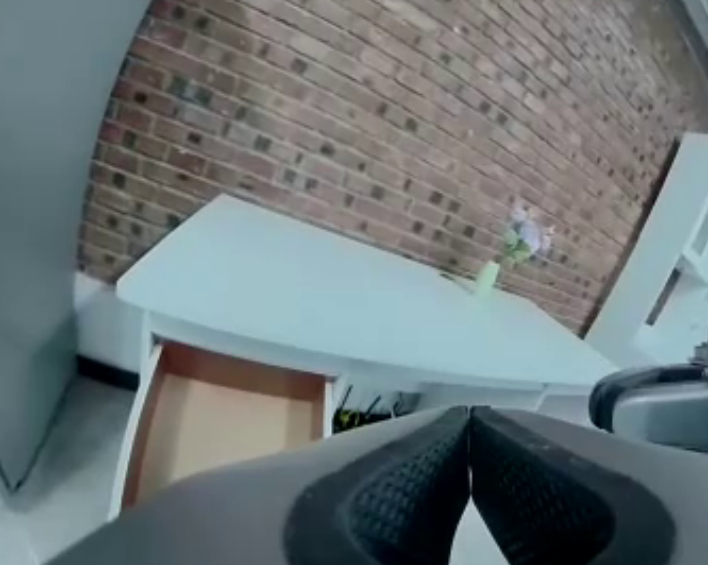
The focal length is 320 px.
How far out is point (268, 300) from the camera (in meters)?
0.569

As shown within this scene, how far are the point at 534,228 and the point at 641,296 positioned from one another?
975 mm

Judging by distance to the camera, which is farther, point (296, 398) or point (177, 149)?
point (177, 149)

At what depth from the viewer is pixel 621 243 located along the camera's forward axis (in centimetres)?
135.1

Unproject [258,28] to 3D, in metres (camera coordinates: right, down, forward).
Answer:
(-0.332, -0.718, 0.821)

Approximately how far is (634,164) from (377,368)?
1.683 m

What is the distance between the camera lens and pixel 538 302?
1.412m

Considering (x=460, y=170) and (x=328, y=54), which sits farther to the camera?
(x=460, y=170)

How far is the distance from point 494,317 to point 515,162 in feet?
2.099

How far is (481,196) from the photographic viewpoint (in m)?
1.134

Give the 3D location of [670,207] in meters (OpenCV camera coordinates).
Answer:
(1.619, -0.385, 1.100)

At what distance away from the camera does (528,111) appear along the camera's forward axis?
1.005 meters

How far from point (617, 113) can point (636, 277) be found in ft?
2.924

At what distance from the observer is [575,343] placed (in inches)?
38.84

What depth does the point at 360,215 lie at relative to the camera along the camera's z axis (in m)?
1.104

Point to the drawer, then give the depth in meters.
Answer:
(222, 421), 0.620 meters

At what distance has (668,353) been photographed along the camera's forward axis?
50.31 inches

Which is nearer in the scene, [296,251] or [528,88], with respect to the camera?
[296,251]
